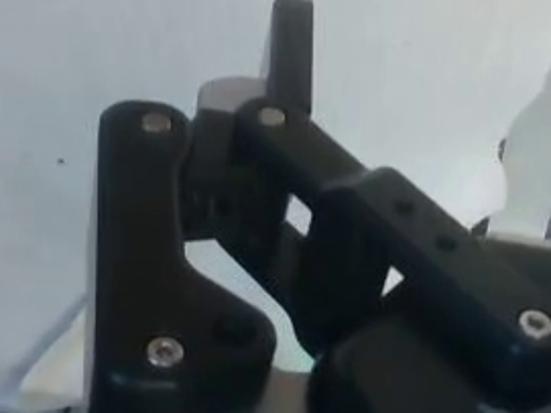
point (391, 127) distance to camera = 24in
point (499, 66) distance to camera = 23in
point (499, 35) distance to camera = 22in
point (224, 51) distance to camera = 23in
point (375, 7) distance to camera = 22in
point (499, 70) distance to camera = 23in
